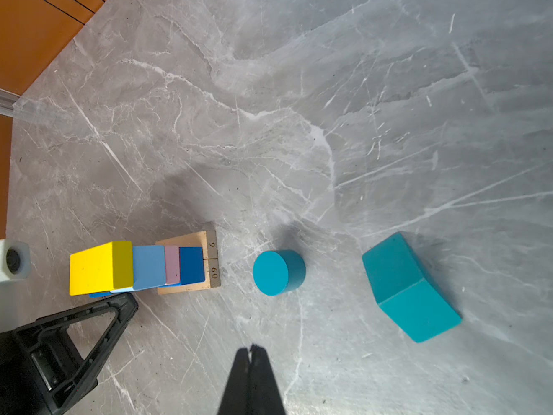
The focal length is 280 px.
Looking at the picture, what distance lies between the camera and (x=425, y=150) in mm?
192

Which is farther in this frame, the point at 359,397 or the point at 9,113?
the point at 9,113

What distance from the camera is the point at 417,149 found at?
194 millimetres

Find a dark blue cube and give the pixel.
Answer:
(191, 265)

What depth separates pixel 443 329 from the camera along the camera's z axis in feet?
0.585

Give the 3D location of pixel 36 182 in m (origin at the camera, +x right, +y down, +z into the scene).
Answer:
(-0.469, -0.045, 0.507)

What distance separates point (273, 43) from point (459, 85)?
15.4 centimetres

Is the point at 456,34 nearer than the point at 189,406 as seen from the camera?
Yes

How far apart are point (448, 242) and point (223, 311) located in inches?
7.31

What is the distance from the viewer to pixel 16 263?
0.722ft

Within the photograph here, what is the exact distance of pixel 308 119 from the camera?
0.235 metres

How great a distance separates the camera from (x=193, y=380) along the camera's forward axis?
0.270 meters

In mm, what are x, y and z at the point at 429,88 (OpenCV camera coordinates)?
(99, -73, 194)

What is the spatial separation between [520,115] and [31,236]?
696 millimetres

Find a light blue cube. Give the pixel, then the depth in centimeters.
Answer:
(149, 265), 20.6 centimeters

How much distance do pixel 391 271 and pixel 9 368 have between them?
10.14 inches

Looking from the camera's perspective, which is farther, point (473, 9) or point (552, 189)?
point (473, 9)

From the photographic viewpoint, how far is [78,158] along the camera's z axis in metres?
0.429

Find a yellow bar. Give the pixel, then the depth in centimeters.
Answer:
[99,268], 18.5 centimeters

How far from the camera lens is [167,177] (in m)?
0.315
